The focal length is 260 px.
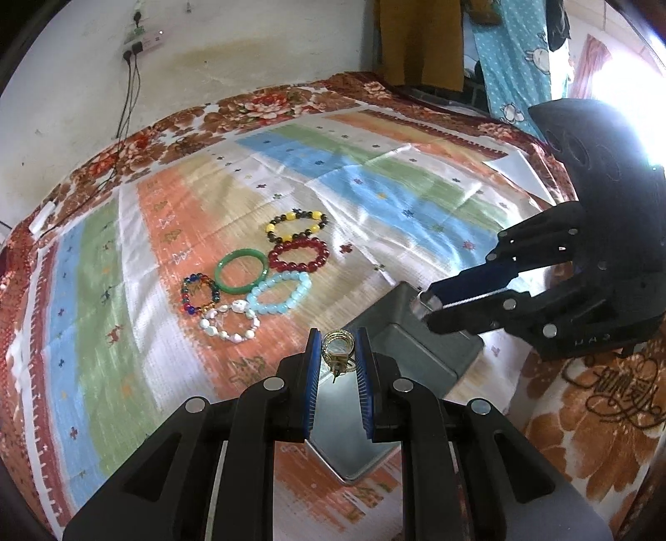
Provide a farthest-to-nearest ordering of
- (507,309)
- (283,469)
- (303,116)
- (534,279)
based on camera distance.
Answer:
(303,116) > (534,279) > (283,469) > (507,309)

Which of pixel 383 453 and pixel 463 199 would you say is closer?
pixel 383 453

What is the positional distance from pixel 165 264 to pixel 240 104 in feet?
2.630

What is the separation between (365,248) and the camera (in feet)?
1.103

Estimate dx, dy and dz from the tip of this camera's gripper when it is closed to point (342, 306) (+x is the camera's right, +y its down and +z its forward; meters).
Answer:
(0.006, -0.001, 0.143)

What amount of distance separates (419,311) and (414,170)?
17.43 inches

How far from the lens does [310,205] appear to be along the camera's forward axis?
401 millimetres

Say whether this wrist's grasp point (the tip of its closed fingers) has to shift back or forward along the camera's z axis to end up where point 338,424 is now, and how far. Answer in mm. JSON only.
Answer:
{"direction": "forward", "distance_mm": 59}

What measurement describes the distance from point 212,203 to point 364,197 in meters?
0.273

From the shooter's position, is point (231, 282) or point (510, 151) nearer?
point (231, 282)

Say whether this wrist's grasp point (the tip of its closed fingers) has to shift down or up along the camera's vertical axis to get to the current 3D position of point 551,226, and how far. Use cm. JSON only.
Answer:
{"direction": "up", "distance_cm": 6.6}

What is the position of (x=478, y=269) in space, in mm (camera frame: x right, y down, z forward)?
(86, -3, 139)

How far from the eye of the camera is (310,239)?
0.342m

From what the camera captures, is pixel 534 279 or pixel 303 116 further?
pixel 303 116

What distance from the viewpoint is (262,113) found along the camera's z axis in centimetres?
78.4

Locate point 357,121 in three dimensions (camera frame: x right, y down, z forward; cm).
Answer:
(7.0, -53.0, 76.8)

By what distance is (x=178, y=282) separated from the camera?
296mm

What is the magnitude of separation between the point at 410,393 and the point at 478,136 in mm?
957

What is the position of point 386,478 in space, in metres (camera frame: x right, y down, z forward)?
(0.040, 0.165, 0.156)

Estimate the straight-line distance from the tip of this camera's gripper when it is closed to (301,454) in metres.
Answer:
0.124

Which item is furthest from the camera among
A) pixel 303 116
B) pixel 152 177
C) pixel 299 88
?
pixel 299 88

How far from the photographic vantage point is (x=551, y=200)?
435 mm

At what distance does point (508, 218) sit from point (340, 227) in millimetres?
318

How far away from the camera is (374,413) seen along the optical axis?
0.069 metres

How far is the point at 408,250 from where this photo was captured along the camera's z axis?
33.1cm

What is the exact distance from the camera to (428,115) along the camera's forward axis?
861 mm

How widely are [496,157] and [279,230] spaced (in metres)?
0.666
